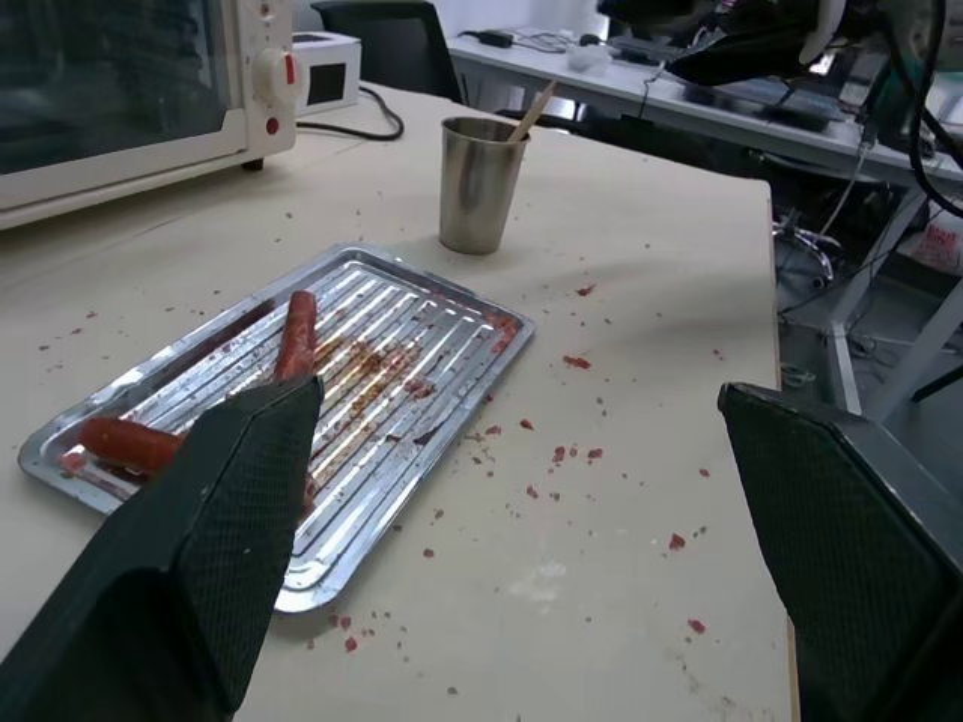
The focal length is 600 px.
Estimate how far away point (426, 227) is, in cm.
47.0
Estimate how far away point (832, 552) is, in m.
0.07
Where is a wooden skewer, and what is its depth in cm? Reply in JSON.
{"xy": [519, 131], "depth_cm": 40.9}
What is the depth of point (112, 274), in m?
0.35
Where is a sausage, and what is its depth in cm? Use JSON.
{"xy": [122, 442], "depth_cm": 22.1}
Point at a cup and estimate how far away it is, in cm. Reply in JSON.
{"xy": [479, 158], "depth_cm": 39.6}
